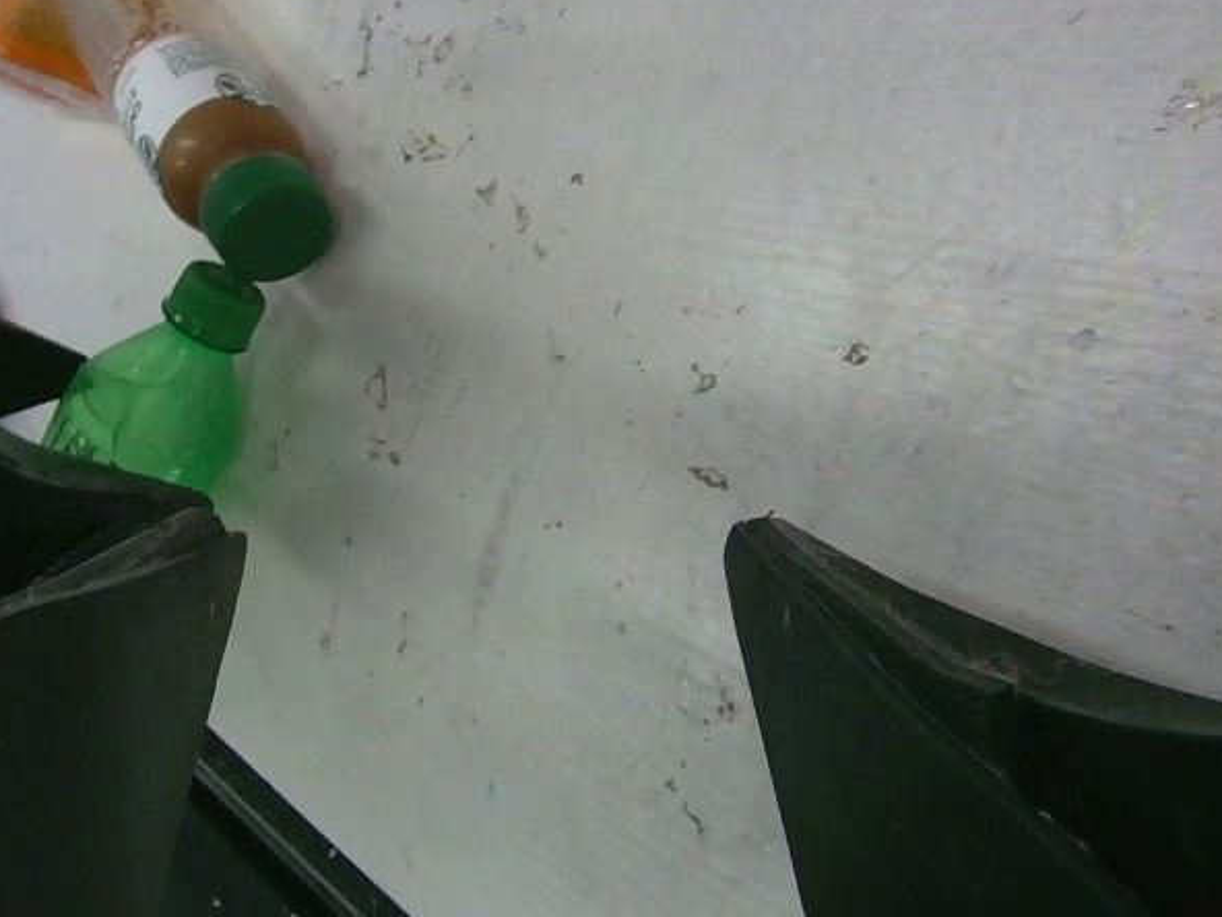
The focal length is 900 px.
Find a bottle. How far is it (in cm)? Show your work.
Pixel: (211, 133)
Opposite edges: (131, 142), (242, 67)
Size in pixels = √((242 - 131)² + (142 - 67)²) = 134 px
Physical size ≈ 4.6 cm
Distance = focal length × physical size / size in pixels = 900 × 4.6 / 134 = 30.9 cm
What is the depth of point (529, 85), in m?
0.27
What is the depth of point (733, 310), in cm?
21.8
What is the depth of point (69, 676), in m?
0.09
